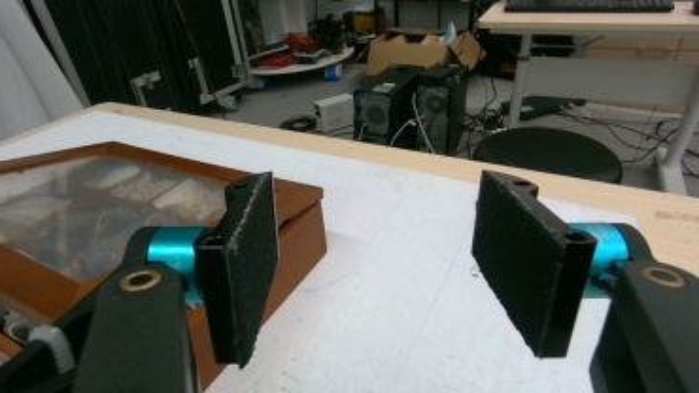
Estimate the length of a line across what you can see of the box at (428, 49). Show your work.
True size ≈ 66.1 cm
Edge pixels: (369, 53), (479, 47)
Size in the image = √((479 - 369)² + (53 - 47)²) = 110 px
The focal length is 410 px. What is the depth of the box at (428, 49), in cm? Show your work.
Distance = focal length · true size / size in the image = 410 · 66.1 / 110 = 246.4 cm
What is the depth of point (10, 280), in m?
0.23
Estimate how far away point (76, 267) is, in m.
0.27
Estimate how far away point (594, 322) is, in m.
0.27
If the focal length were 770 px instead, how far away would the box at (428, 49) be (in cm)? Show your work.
Distance = focal length · true size / size in the image = 770 · 66.1 / 110 = 462.7 cm
